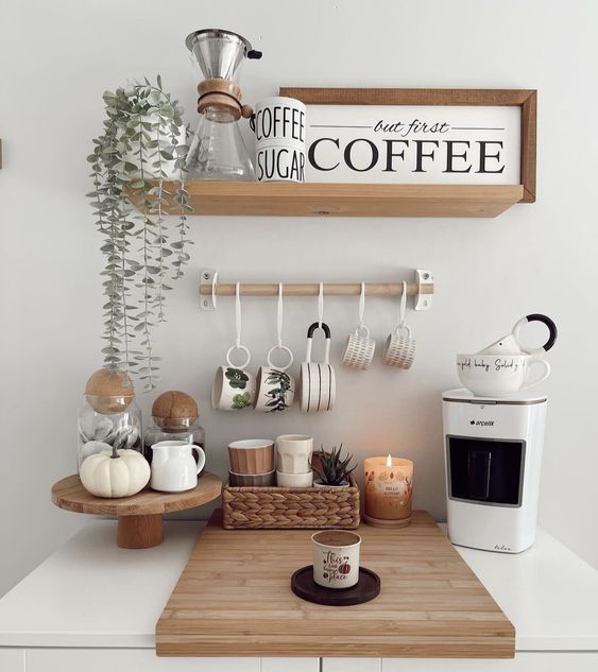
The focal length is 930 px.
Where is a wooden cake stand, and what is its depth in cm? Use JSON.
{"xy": [135, 507], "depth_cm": 138.8}
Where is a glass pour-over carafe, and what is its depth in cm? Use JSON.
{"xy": [220, 107], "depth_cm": 151.3}
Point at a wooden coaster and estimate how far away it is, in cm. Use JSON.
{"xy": [336, 593], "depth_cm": 126.7}
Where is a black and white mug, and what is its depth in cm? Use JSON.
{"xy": [318, 377], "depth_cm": 158.1}
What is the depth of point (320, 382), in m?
1.58
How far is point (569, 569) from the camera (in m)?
1.40
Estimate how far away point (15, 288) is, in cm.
163.9
